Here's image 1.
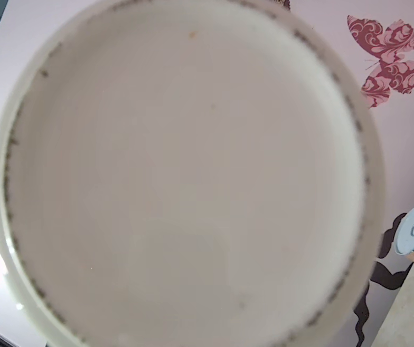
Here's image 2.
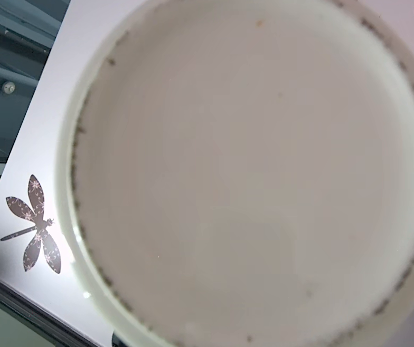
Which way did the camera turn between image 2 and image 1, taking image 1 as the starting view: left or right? Left
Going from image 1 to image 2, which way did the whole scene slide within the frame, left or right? Right
